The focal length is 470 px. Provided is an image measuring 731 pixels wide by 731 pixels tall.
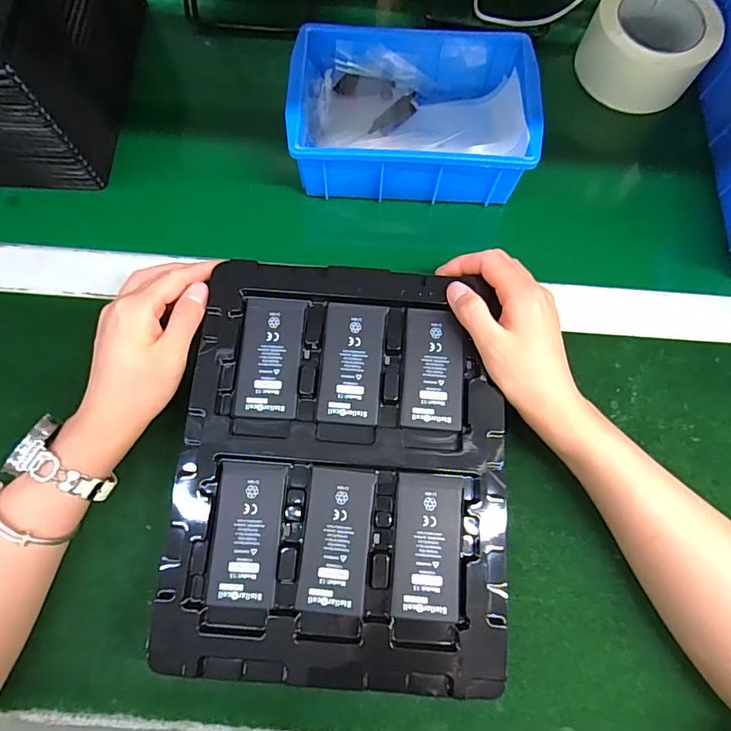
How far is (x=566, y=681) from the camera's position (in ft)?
1.04

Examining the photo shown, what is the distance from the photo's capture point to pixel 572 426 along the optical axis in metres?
0.31

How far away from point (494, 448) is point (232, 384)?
0.19 m

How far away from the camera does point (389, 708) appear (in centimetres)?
31.1

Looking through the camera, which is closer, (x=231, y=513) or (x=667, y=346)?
(x=231, y=513)

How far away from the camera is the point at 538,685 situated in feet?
1.03

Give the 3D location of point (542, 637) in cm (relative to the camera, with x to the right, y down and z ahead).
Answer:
(12.3, 18.9, 32.4)

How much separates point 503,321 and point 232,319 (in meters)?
0.19

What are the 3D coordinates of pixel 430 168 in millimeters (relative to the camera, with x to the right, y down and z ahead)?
(53, -160, 376)

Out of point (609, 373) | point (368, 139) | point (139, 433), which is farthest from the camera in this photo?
point (368, 139)

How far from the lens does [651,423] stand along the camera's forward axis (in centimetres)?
36.7

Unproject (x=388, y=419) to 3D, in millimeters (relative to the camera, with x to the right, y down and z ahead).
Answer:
(16, 38, 326)

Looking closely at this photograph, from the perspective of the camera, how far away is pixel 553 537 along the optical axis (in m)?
0.34

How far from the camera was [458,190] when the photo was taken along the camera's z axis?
400mm

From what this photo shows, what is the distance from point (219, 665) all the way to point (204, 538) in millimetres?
76

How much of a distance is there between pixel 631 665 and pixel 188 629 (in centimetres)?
29.7

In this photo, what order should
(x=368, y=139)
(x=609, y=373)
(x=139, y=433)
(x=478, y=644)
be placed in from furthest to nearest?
(x=368, y=139)
(x=609, y=373)
(x=139, y=433)
(x=478, y=644)

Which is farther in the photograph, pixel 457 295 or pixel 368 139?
pixel 368 139

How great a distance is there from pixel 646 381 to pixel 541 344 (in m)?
0.13

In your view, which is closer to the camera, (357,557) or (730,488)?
(357,557)

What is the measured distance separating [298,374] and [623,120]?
420mm

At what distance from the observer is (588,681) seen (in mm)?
315

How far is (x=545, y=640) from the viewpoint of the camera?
323 mm
